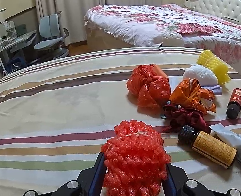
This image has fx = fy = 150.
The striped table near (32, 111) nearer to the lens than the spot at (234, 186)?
No.
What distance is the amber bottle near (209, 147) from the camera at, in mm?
128
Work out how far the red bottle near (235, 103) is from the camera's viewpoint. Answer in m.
0.176
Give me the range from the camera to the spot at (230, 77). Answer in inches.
10.9
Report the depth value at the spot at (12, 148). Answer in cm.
17.0
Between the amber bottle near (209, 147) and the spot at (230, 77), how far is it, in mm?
246
